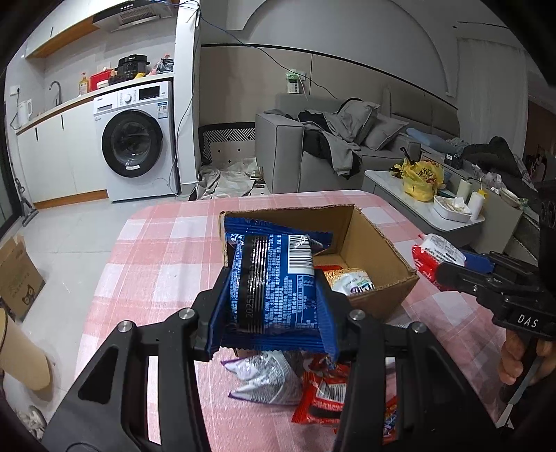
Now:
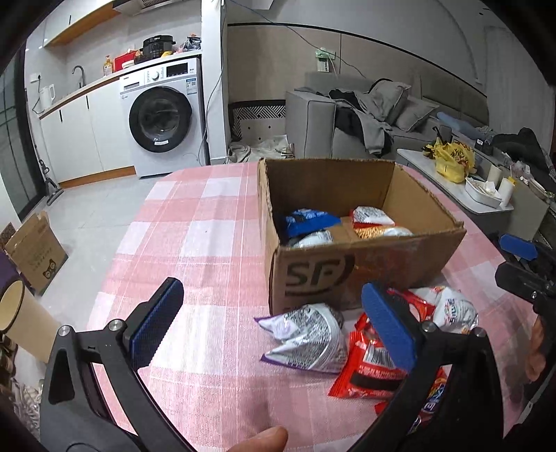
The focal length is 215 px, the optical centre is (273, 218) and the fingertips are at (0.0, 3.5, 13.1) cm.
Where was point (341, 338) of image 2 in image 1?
[295, 379]
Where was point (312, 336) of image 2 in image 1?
[271, 376]
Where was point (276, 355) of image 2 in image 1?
[240, 393]
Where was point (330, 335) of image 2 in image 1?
[284, 378]
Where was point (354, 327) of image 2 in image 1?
[308, 367]
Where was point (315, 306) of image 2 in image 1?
[271, 353]
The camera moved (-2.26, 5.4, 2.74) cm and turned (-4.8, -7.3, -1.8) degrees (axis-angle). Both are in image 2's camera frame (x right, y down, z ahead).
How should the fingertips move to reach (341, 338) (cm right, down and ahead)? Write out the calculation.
Match in image 1: (295, 379)
Lens distortion: too large to triangulate
Depth by eye ≈ 19.2 cm
Right of the camera ≈ 7.1 cm
Down from the camera ≈ 12.5 cm
Offset = (right, down, depth) − fingertips = (7.1, 12.5, 19.2) − (0.0, 3.5, 13.1) = (7.1, 9.0, 6.1) cm
Between the fingers? no
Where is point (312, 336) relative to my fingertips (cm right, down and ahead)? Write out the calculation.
Match in image 1: (271, 376)
Lens distortion: too large to triangulate
Depth by eye ≈ 19.0 cm
Right of the camera ≈ 3.9 cm
Down from the camera ≈ 11.7 cm
Offset = (right, down, depth) − fingertips = (3.9, 11.7, 19.0) − (0.0, 3.5, 13.1) = (3.9, 8.2, 5.9) cm
Between the fingers? no
